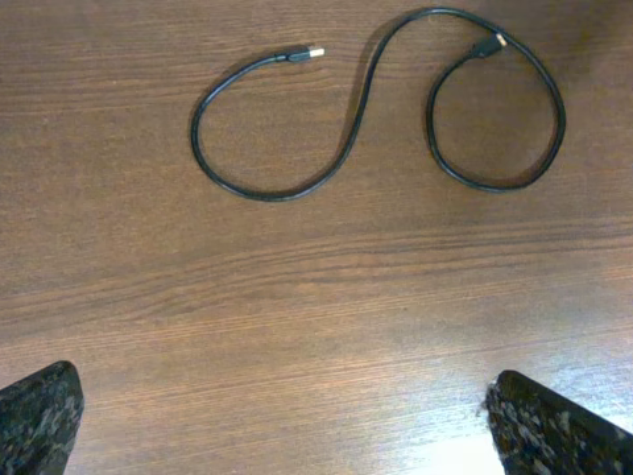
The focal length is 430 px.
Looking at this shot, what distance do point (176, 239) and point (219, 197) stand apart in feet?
0.159

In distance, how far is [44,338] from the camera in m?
0.316

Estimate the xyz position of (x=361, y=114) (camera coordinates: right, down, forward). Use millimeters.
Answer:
(38, -104, 363)

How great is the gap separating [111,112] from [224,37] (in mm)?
113

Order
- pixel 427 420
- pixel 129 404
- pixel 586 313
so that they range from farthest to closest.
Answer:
pixel 586 313 → pixel 427 420 → pixel 129 404

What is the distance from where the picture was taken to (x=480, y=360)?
365 mm

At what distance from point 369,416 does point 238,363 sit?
0.377ft

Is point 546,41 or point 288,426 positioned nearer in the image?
point 288,426

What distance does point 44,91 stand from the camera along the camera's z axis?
0.330 metres

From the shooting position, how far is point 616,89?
40.4 cm

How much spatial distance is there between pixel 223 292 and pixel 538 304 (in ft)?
0.879

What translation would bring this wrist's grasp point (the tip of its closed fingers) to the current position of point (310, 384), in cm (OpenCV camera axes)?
(0.1, 8.4, 24.8)

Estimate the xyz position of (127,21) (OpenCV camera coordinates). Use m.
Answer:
(-0.157, -0.178, 0.344)

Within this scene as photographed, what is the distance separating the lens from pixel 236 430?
1.088 ft

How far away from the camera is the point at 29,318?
0.315 metres

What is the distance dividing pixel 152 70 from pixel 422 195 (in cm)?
24.8

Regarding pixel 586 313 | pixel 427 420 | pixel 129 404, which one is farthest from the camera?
pixel 586 313

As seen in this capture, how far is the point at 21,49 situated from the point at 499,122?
40.4 cm

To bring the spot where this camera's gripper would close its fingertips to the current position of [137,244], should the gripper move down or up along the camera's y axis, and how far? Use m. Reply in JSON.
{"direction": "up", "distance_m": 0.028}

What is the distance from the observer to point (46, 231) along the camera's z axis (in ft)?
1.057

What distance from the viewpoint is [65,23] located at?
0.337 m

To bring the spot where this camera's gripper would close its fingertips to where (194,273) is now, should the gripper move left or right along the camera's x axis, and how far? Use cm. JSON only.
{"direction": "left", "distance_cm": 9.1}

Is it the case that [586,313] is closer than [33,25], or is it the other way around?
[33,25]

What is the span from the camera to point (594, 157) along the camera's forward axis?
1.295 ft

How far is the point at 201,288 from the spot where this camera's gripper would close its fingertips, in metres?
0.256

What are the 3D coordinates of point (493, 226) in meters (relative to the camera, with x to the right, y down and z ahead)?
(0.152, -0.010, 0.376)

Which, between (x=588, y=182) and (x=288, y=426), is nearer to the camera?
(x=288, y=426)
